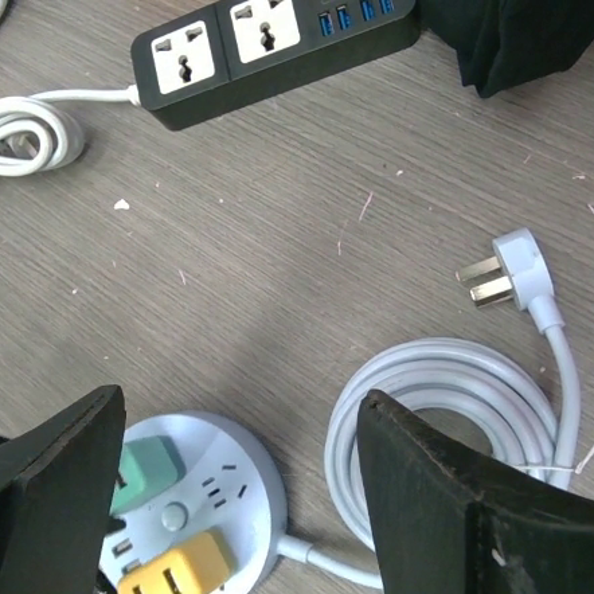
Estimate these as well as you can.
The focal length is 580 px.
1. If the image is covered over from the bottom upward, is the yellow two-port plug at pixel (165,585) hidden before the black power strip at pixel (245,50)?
yes
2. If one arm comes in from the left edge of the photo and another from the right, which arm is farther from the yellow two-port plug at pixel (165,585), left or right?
right
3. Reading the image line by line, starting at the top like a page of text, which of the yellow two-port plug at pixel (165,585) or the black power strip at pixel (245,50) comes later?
the yellow two-port plug
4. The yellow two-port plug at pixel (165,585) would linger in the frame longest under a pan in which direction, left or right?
left
